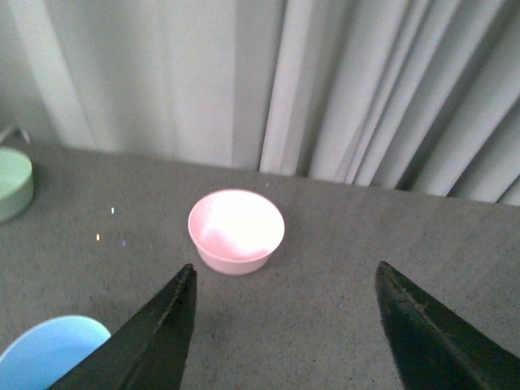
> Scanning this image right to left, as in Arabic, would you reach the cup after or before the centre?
after
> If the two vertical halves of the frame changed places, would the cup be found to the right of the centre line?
yes
